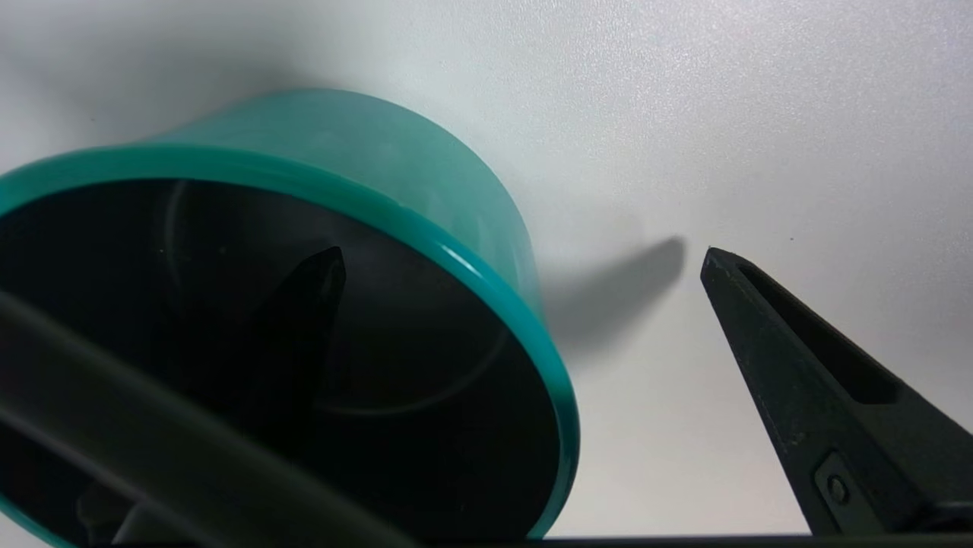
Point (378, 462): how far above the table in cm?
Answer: It's 2.9 cm up.
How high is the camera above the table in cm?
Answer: It's 12.5 cm up.
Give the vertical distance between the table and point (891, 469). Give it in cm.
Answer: It's 7.9 cm up.
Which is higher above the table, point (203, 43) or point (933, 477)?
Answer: It's point (933, 477).
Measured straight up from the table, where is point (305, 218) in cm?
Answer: It's 0.0 cm up.
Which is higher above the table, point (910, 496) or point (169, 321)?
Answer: Point (910, 496) is higher.
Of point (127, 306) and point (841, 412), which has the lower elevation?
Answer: It's point (127, 306).
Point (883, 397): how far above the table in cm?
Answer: It's 6.6 cm up.
